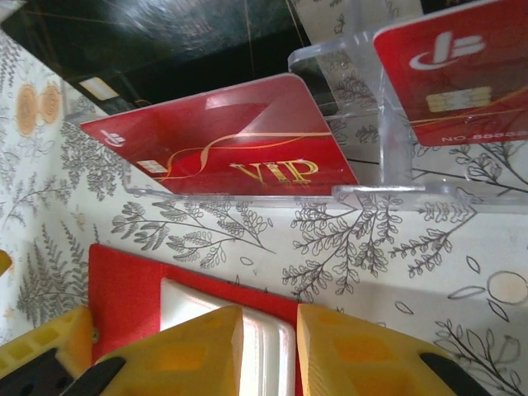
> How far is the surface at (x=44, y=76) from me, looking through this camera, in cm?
Somewhere near 23.2 cm.
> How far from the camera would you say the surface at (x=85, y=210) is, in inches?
8.0 in or so.
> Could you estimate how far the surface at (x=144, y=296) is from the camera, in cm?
Close to 16.6 cm.
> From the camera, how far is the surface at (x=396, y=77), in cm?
Somewhere near 6.2 cm.
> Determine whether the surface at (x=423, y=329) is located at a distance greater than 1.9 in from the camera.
Yep
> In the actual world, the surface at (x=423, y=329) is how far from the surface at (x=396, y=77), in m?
Straight line: 0.075 m.
